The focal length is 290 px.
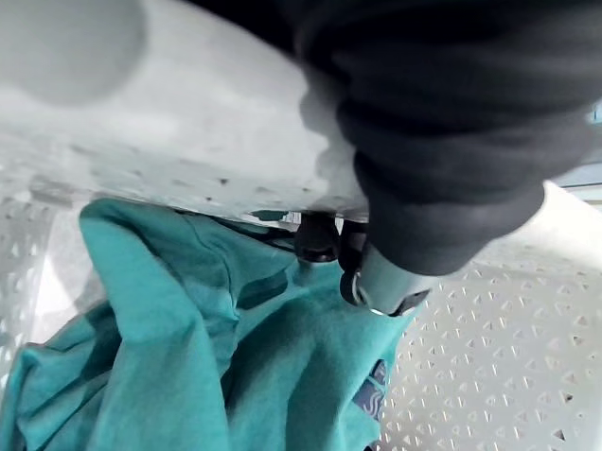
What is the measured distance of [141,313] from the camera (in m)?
0.127

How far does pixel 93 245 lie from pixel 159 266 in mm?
29

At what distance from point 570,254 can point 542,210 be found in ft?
0.144

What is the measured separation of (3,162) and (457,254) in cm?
13.1

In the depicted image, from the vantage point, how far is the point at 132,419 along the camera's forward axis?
0.368ft

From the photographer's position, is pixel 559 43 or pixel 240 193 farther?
pixel 240 193

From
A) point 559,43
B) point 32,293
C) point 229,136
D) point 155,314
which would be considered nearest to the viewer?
point 559,43

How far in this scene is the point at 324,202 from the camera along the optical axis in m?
0.091

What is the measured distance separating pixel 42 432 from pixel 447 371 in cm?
24.4

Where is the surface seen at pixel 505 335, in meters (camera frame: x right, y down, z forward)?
(0.145, 0.078, 0.196)

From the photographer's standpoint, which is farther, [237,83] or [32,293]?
[32,293]

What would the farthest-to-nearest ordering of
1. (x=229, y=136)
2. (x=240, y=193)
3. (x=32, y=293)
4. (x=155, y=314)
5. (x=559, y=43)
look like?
(x=32, y=293) > (x=155, y=314) > (x=240, y=193) > (x=229, y=136) > (x=559, y=43)

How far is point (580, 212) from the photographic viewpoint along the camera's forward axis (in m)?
0.099

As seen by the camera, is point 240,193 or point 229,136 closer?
point 229,136

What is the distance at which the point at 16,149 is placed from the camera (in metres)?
0.071

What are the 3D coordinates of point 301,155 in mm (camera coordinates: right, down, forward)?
(0, -16, 64)

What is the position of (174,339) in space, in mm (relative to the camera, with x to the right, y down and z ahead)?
(-57, 51, 127)

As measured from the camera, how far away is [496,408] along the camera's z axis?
19.0 cm

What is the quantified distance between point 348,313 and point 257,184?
0.096m

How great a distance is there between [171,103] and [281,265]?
0.115 metres

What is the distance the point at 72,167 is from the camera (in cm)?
8.4

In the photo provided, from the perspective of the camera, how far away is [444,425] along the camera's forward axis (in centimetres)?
19.9

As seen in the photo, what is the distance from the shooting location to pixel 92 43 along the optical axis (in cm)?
4.4
